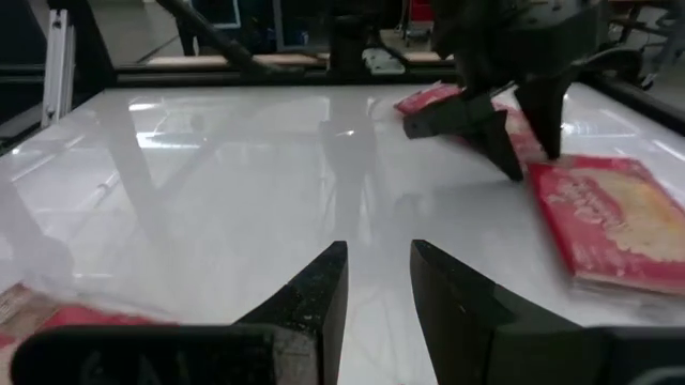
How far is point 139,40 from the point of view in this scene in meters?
3.23

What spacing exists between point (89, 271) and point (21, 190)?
14.1cm

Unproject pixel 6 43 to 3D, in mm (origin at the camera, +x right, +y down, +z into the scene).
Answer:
(-2194, -986, 2244)

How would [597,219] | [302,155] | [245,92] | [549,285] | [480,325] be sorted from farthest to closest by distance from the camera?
1. [245,92]
2. [302,155]
3. [597,219]
4. [549,285]
5. [480,325]

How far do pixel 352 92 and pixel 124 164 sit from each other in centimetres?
29.4

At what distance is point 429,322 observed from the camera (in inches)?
3.43

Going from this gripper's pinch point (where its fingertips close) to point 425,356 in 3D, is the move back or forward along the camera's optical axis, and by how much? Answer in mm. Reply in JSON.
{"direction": "forward", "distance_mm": 69}

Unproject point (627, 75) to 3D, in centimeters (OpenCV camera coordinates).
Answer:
(42.5, -17.9, 51.3)

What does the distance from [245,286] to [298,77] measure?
0.36m

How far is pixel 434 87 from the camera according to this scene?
0.50 metres

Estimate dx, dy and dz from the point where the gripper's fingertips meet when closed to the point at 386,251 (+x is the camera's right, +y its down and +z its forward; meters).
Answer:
(0.019, 0.021, 0.130)

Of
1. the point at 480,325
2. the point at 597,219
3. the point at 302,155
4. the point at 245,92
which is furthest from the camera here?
the point at 245,92

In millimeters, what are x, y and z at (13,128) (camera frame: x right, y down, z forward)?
(-380, -76, 394)

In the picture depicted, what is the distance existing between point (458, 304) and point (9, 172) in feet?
1.37

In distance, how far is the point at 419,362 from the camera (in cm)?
17.6

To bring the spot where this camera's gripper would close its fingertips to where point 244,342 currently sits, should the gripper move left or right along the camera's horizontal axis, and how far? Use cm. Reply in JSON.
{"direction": "left", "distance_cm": 2.1}

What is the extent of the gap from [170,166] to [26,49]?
9.848ft

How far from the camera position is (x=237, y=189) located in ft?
0.98

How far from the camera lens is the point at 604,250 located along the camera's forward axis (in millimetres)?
216

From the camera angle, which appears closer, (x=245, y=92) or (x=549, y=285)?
(x=549, y=285)

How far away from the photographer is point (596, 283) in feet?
0.69

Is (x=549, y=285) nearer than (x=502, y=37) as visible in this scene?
Yes

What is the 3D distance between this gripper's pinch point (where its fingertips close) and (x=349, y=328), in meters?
0.10

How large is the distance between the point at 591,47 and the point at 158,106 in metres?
0.46

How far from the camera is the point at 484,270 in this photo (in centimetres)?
22.5

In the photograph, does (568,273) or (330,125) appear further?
(330,125)

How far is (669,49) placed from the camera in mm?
2748
